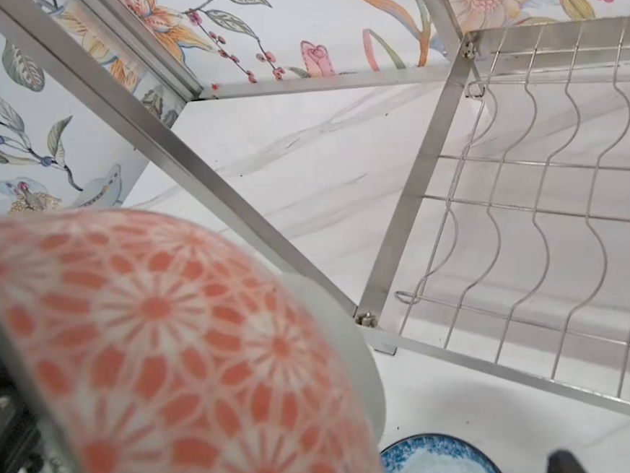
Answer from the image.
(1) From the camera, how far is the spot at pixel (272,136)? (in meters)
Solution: Roughly 0.649 m from the viewpoint.
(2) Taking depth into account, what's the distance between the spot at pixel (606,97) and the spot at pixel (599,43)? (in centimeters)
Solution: About 4.6 cm, straight-line.
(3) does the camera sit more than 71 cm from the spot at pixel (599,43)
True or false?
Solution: false
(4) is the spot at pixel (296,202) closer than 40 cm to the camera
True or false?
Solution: false
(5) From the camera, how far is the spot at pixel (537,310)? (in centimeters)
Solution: Approximately 34.2 cm.
